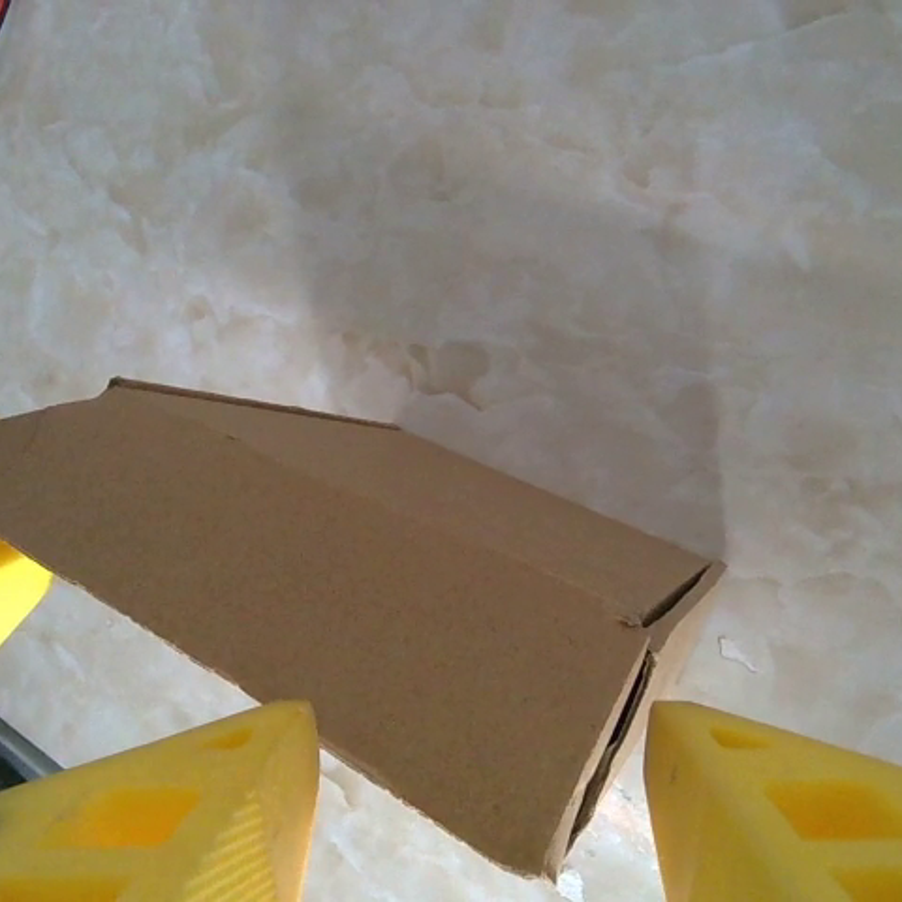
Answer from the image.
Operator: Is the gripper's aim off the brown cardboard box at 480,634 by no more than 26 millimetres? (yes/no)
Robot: yes
